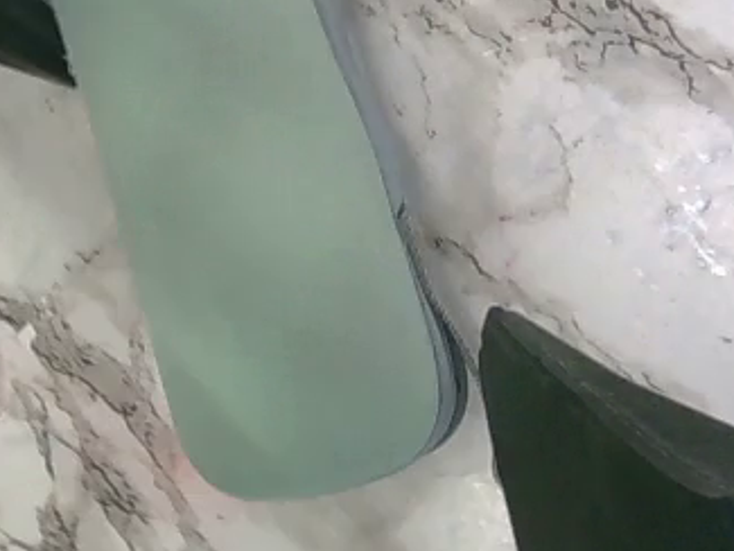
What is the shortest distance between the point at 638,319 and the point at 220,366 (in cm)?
11.3

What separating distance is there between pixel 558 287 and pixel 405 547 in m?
0.089

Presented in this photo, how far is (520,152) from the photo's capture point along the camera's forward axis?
0.802 ft

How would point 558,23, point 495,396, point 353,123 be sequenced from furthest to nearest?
point 558,23, point 353,123, point 495,396

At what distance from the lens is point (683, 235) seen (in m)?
0.241

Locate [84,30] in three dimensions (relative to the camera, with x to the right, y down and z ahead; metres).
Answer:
(-0.069, -0.060, 0.209)

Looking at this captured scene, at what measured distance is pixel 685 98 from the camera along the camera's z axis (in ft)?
0.773

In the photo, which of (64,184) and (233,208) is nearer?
(233,208)

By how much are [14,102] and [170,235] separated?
0.097 m

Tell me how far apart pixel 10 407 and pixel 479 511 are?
0.153 m

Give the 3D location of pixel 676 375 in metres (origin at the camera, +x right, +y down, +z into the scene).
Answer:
(0.082, 0.026, 0.248)

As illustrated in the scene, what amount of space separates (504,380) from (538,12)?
0.133 metres

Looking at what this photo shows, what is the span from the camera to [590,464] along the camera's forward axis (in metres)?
0.103

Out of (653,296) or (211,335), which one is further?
(653,296)

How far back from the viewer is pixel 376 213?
7.73 inches

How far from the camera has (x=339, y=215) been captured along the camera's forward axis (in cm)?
19.8

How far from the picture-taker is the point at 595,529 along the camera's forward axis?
0.339 ft

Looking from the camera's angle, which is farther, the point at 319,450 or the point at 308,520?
the point at 308,520

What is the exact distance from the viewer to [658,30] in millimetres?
234

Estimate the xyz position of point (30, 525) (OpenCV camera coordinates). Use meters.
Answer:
(-0.112, 0.084, 0.291)

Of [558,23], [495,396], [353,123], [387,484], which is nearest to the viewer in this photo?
[495,396]

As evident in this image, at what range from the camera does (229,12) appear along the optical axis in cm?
19.8

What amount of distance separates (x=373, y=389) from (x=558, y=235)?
3.00 inches
